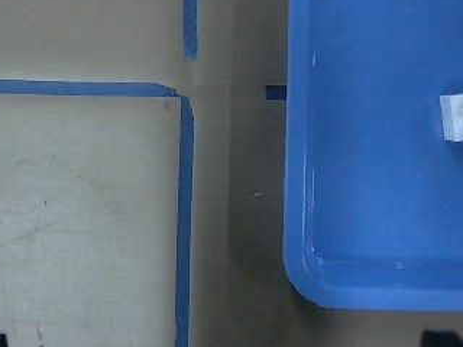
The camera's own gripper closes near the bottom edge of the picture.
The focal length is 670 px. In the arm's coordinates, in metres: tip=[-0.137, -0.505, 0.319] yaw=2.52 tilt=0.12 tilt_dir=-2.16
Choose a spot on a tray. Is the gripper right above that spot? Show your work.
Tray: at (414, 10)
Going straight down, the gripper lands at: (189, 182)
Offset right in the picture ≈ 0.164 m
Offset up in the picture ≈ 0.120 m
Picture right, in the arm's axes = (cos(yaw), sin(yaw)) = (cos(2.52), sin(2.52)) = (-0.813, 0.582)
Picture up, in the arm's axes = (-sin(yaw), cos(yaw)) = (-0.582, -0.813)
Move = offset right · picture right + offset up · picture up = 0.164 · (-0.813, 0.582) + 0.120 · (-0.582, -0.813) = (-0.203, -0.002) m
Goal = tip + move = (-0.137, -0.505) + (-0.203, -0.002) = (-0.340, -0.507) m
Length of the move = √((-0.203)² + (-0.002)²) = 0.203 m
Lined up (within 0.02 m)? 0.203 ≥ 0.02, so no
